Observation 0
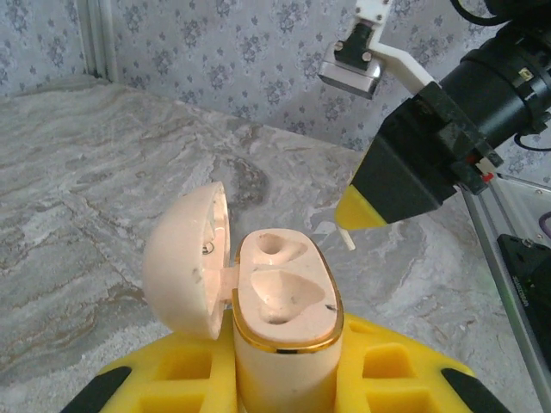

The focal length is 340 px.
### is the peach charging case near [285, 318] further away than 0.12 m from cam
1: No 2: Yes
1

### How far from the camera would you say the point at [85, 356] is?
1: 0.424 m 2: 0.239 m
2

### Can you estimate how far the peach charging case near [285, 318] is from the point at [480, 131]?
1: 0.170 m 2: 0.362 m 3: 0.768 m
1

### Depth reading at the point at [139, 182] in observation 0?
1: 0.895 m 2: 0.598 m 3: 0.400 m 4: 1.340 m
3

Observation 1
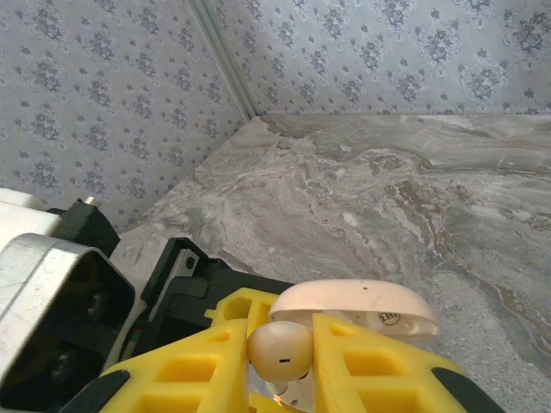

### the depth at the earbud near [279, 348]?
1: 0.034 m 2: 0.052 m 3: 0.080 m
3

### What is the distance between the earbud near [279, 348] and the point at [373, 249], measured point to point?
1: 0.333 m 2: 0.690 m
1

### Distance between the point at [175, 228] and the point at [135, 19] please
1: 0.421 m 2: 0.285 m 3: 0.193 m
1

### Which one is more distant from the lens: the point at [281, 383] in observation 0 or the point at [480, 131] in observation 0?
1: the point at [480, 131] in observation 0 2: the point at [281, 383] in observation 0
1

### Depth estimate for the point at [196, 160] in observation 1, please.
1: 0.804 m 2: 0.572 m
1

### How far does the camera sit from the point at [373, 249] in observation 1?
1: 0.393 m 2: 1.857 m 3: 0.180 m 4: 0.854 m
1

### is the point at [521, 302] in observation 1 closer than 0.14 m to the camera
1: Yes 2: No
2

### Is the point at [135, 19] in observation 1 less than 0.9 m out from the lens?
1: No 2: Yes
2

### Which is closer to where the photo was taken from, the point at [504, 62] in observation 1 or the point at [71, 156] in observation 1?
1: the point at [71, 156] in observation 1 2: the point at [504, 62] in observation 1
2

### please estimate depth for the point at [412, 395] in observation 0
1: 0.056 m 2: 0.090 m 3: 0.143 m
1

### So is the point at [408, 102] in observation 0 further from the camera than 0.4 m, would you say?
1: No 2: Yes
1

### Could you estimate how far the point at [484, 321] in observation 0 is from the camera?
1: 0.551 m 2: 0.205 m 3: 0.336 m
3

